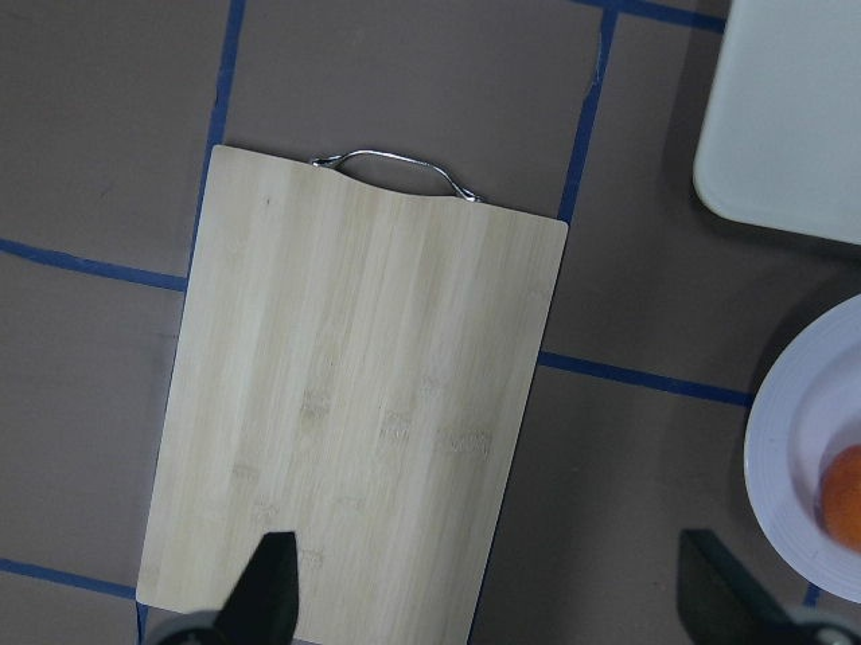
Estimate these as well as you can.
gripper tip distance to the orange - 37 centimetres.
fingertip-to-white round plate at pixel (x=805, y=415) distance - 35 centimetres.
